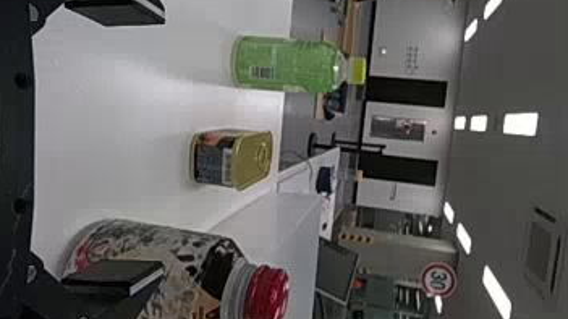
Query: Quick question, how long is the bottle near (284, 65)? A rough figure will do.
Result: Around 15 cm
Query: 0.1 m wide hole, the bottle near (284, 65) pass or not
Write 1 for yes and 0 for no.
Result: 1
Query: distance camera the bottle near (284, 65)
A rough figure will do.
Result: Around 39 cm
